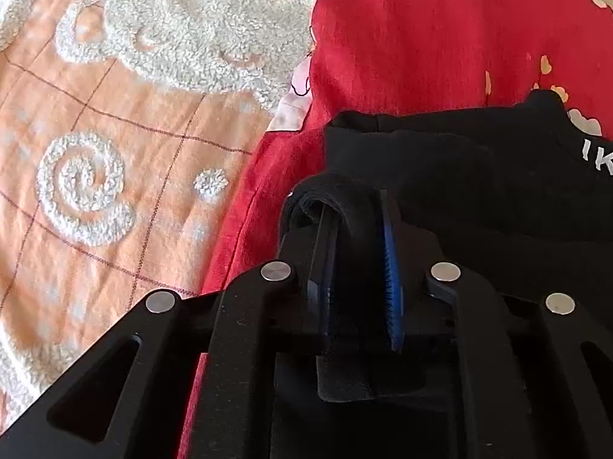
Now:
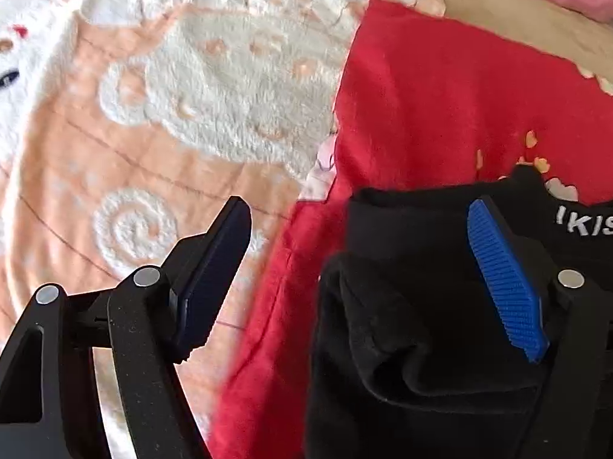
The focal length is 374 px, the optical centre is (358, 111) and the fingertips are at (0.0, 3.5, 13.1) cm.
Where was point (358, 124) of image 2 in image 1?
[341, 40]
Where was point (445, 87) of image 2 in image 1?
[444, 6]
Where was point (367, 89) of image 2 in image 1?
[352, 4]
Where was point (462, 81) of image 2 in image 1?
[464, 1]
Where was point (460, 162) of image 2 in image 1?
[465, 86]
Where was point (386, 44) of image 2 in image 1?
out of view
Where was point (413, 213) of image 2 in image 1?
[406, 137]
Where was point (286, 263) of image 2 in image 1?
[248, 208]
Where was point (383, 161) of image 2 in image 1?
[370, 82]
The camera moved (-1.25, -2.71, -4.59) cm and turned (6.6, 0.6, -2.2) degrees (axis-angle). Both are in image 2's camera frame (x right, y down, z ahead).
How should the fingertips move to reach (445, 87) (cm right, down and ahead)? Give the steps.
Same point in image 1: (444, 6)
Lens distortion: too large to triangulate
Depth by eye ≈ 32.7 cm
Right of the camera ≈ 7.8 cm
Down from the camera ≈ -2.1 cm
Offset = (right, down, depth) - fingertips = (7.8, -2.1, 32.7) - (0.0, 3.5, 13.1) = (7.8, -5.6, 19.6) cm
Between the fingers? no
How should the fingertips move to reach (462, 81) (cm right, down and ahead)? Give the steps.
Same point in image 1: (464, 1)
Lens distortion: too large to triangulate
Depth by eye ≈ 33.7 cm
Right of the camera ≈ 9.7 cm
Down from the camera ≈ -2.8 cm
Offset = (right, down, depth) - fingertips = (9.7, -2.8, 33.7) - (0.0, 3.5, 13.1) = (9.7, -6.3, 20.6) cm
Between the fingers? no
